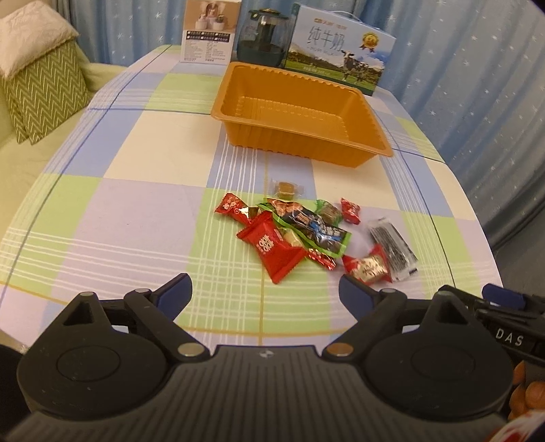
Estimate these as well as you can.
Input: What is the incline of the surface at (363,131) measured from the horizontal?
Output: ~76 deg
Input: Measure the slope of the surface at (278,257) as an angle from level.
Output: ~57 deg
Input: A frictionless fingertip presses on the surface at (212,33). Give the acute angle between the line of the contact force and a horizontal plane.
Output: ~3 deg
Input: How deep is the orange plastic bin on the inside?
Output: ~6.6 centimeters
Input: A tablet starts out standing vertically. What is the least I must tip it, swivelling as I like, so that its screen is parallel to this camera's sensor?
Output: ~53 deg
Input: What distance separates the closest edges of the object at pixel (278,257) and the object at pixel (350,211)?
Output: ~9.9 centimeters
